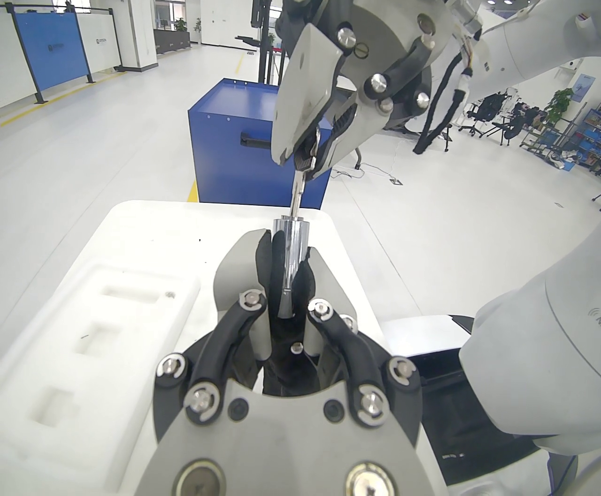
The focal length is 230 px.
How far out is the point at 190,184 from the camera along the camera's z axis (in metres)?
1.80

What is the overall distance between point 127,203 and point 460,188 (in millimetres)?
3349

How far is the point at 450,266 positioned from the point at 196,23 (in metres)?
7.98

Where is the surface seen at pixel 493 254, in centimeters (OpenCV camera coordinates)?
(173.0, 2.5, 180.2)

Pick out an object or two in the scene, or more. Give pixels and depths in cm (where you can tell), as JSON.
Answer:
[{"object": "key", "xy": [299, 187]}, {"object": "blue cabinet", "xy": [234, 140], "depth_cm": 60.1}, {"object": "white foam tray", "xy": [93, 323], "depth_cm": 32.6}]

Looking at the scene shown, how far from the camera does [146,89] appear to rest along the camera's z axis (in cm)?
362.9

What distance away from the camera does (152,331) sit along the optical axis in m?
0.33

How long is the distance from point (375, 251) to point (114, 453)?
1613 mm

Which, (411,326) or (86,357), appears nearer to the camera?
(86,357)

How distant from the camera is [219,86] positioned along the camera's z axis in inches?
33.59

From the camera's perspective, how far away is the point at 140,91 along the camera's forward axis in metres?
3.50

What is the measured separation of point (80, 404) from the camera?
0.819ft

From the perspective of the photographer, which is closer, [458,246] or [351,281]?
[351,281]

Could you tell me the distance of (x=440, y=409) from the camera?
0.59 m

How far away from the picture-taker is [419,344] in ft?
2.25

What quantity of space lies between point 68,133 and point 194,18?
5730 millimetres

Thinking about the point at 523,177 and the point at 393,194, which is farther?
the point at 523,177

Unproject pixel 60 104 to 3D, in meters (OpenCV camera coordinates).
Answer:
(-3.103, -2.015, 2.764)
